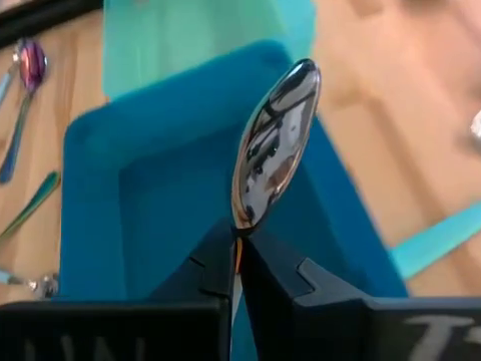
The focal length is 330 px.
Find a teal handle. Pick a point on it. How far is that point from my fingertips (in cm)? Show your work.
Where the fingertips would meet: pixel (244, 236), depth ≈ 10.9 cm
Teal handle: pixel (459, 227), depth ≈ 20.1 cm
Ahead = object depth - fingertip depth = 20.1 - 10.9 = 9.2 cm
Right of the fingertips ≈ 14.3 cm
Down from the fingertips ≈ 1.0 cm
Total distance = √(ahead² + right² + down²) = √(9.2² + 14.3² + 1.0²) = 17.0 cm
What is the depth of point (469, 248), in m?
0.20
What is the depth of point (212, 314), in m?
0.03
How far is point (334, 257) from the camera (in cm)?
22.2
